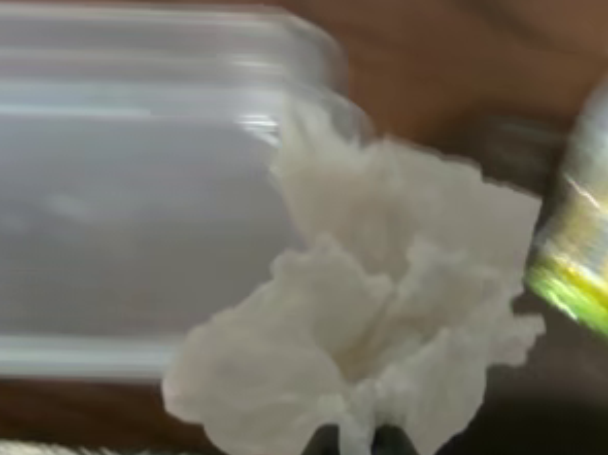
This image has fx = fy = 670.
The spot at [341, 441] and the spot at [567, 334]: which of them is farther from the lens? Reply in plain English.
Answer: It's the spot at [567, 334].
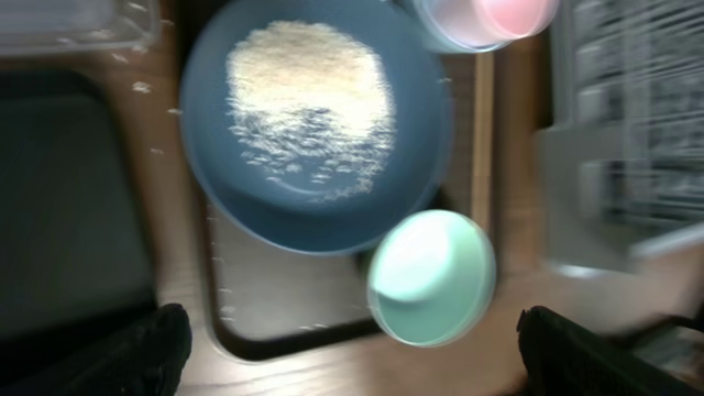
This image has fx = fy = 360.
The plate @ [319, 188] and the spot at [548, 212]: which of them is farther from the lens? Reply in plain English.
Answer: It's the spot at [548, 212].
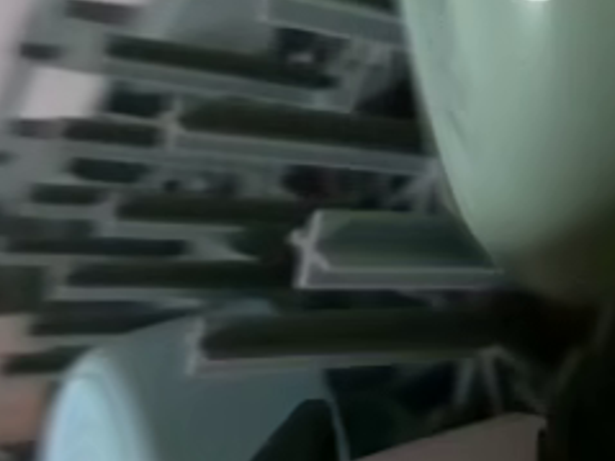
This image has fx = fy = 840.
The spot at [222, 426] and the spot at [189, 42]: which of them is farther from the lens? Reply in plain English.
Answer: It's the spot at [189, 42].
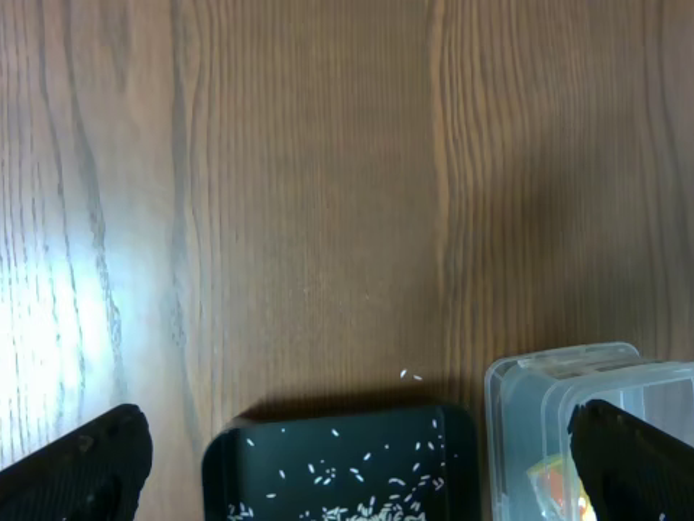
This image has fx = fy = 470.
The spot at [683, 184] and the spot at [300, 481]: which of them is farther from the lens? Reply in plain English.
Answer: It's the spot at [683, 184].
